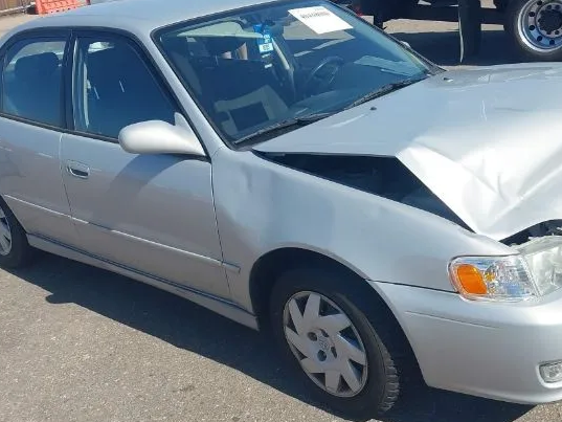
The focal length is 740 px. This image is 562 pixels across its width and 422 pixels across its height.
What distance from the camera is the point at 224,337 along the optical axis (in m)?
3.84

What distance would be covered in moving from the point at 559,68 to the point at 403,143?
1.44 metres

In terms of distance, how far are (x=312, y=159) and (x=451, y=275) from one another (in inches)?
30.8

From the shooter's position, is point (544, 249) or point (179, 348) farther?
point (179, 348)

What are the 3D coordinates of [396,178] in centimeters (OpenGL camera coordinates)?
(45, 13, -289)

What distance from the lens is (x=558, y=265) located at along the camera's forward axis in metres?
2.58

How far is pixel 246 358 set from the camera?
3.62 metres

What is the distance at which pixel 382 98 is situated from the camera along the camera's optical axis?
349 cm

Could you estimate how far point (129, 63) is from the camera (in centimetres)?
366

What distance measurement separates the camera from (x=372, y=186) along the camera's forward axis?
2.88 meters

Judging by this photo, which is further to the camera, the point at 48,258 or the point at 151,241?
the point at 48,258

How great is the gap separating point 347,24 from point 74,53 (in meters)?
1.51

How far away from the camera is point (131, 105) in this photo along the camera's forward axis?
12.0 feet

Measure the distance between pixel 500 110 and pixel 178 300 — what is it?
217 cm

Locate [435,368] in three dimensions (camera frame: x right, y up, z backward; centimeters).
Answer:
(56, -56, -266)

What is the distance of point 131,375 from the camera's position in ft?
11.9

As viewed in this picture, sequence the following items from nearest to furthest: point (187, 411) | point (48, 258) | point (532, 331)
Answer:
1. point (532, 331)
2. point (187, 411)
3. point (48, 258)

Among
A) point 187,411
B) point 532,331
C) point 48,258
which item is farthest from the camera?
point 48,258

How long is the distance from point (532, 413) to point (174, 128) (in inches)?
75.6

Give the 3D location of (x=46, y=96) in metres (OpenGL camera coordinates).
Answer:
(-1.31, 0.64, -4.19)

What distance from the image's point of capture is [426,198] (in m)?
2.72

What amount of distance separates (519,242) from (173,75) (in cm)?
173

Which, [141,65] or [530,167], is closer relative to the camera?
[530,167]
